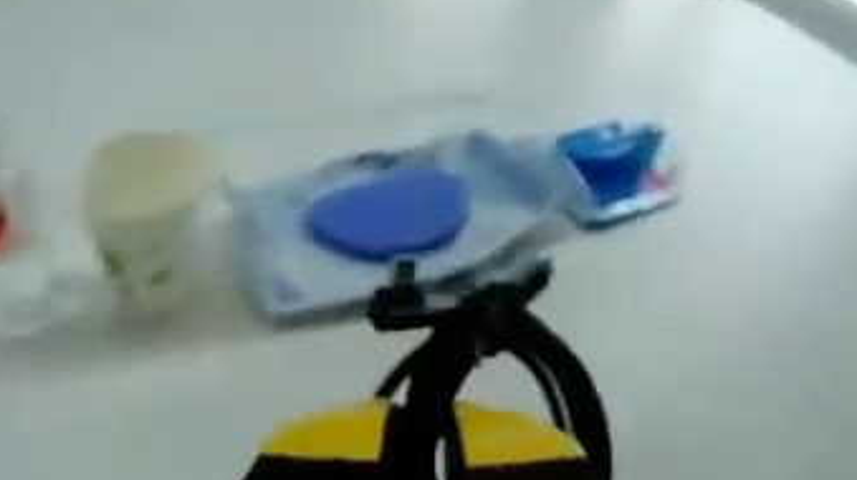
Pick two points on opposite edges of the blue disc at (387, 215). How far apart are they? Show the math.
Actual size ≈ 11.0 cm
Edge pixels: (308, 233), (469, 198)
Size in the image = √((469 − 308)² + (233 − 198)²) = 165 px
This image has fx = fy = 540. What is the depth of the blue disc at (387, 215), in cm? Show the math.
Depth = focal length × actual size / size in the image = 540 × 11.0 / 165 = 36.0 cm
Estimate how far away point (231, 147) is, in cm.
39.7
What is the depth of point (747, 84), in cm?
76.2
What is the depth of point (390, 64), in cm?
56.7
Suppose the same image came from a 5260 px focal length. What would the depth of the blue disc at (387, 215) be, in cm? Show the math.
Depth = focal length × actual size / size in the image = 5260 × 11.0 / 165 = 350.7 cm
